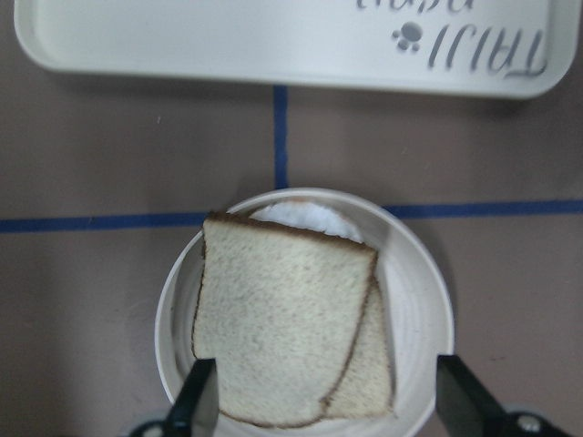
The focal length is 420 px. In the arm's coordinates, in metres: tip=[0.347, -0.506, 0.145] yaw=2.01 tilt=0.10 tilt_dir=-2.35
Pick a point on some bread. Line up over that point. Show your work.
Bread: at (278, 318)
Going straight down, the gripper lands at: (319, 315)
Gap right in the picture ≈ -0.025 m
Gap up in the picture ≈ -0.003 m
Picture right, in the arm's axes = (cos(yaw), sin(yaw)) = (cos(2.01), sin(2.01)) = (-0.425, 0.905)
Picture up, in the arm's axes = (-sin(yaw), cos(yaw)) = (-0.905, -0.425)
Move = gap right × picture right + gap up × picture up = -0.025 × (-0.425, 0.905) + (-0.003) × (-0.905, -0.425) = (0.013, -0.021) m
Target = tip + move = (0.347, -0.506) + (0.013, -0.021) = (0.360, -0.527) m
Length of the move = √(0.013² + (-0.021)²) = 0.025 m
Lined up to begin with (within 0.02 m)? 0.025 ≥ 0.02, so no
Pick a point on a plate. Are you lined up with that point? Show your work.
Plate: at (417, 311)
Going straight down, the gripper lands at: (319, 315)
Gap right in the picture ≈ 0.070 m
Gap up in the picture ≈ -0.007 m
Picture right, in the arm's axes = (cos(yaw), sin(yaw)) = (cos(2.01), sin(2.01)) = (-0.425, 0.905)
Picture up, in the arm's axes = (-sin(yaw), cos(yaw)) = (-0.905, -0.425)
Move = gap right × picture right + gap up × picture up = 0.070 × (-0.425, 0.905) + (-0.007) × (-0.905, -0.425) = (-0.023, 0.066) m
Target = tip + move = (0.347, -0.506) + (-0.023, 0.066) = (0.324, -0.440) m
Length of the move = √((-0.023)² + 0.066²) = 0.070 m
Lined up (within 0.02 m)? 0.070 ≥ 0.02, so no
